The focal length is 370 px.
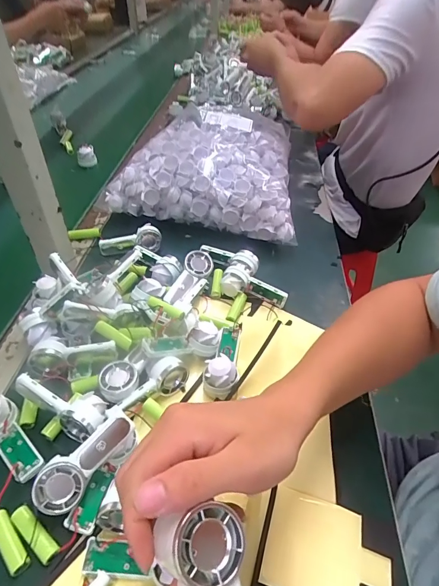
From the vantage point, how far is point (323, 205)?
2.285 feet

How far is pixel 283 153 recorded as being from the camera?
2.146 ft

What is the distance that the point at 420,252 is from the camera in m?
1.82

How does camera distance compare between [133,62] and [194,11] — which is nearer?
[133,62]

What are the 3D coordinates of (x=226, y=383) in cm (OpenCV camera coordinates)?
(0.7, 9.6, 38.8)

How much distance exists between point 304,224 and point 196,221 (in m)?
0.19

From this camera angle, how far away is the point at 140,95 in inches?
58.24

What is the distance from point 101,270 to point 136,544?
0.37 metres

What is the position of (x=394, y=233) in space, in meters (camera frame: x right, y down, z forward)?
(0.459, -0.155, 0.961)

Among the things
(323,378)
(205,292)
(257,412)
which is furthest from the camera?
(205,292)

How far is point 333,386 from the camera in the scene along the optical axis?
0.28 meters

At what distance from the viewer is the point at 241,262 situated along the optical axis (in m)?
0.52

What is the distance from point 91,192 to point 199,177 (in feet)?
1.07

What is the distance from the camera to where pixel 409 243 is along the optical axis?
5.863ft

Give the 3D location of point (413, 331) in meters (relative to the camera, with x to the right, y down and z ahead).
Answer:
(0.177, 0.036, 0.334)

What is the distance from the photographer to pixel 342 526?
32.0 centimetres

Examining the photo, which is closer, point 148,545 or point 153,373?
point 148,545

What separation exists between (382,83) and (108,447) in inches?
27.06

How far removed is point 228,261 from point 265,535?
0.34 metres

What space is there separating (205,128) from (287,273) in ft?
0.88

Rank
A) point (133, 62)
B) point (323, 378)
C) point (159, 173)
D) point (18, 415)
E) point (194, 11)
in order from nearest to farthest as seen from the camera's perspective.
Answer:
point (323, 378) → point (18, 415) → point (159, 173) → point (133, 62) → point (194, 11)

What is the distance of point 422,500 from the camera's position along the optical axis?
41.7cm

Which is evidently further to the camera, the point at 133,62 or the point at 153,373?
the point at 133,62
